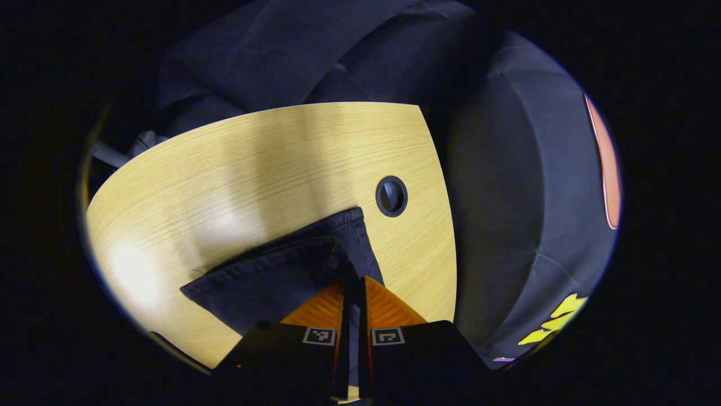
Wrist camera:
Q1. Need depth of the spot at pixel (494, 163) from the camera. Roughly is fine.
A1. About 22 cm.

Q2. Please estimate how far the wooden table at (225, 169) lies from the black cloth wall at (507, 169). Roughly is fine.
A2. Just about 35 cm.

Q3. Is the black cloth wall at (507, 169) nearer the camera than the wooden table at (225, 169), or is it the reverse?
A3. It looks like the wooden table is nearer.

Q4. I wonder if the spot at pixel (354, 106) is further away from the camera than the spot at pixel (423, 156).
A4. No.

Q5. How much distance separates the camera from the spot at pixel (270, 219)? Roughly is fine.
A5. Approximately 14 cm.

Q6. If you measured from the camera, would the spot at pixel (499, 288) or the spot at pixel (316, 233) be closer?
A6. The spot at pixel (316, 233) is the nearer one.

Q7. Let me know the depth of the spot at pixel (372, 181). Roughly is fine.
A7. Approximately 20 cm.

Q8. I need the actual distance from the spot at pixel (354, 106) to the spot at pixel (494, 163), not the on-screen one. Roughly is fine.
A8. My estimate is 23 cm.

